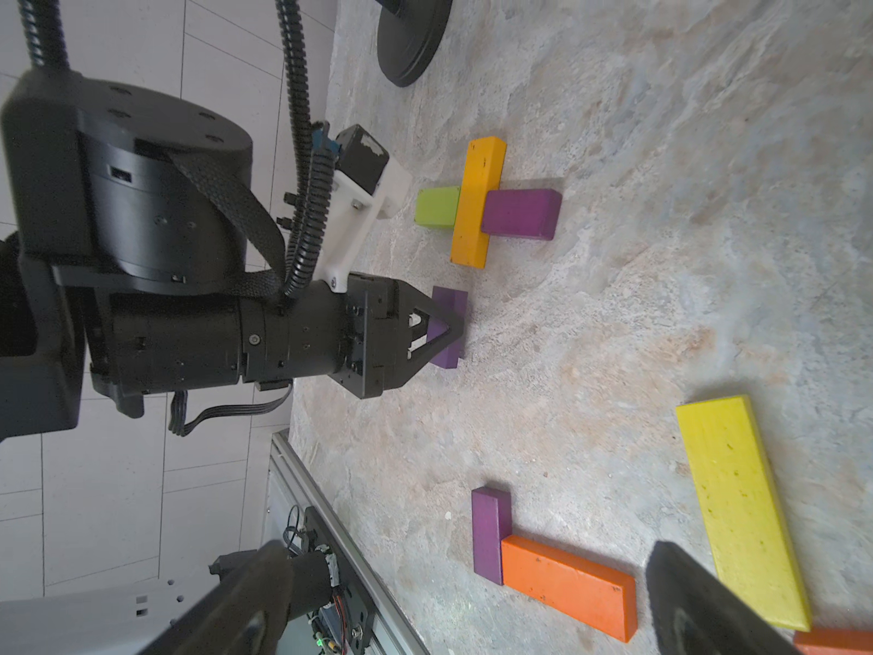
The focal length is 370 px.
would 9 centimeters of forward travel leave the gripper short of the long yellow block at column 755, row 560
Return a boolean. False
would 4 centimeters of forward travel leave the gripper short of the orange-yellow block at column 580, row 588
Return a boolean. True
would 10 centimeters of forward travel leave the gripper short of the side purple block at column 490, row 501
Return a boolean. True
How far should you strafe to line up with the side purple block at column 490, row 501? 15 millimeters right
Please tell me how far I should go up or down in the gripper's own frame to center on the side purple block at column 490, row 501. 133 millimeters down
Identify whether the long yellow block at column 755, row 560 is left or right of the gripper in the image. Right
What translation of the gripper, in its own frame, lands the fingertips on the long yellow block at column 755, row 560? 125 millimeters right / 62 millimeters down / 43 millimeters forward
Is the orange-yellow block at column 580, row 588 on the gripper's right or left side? Right
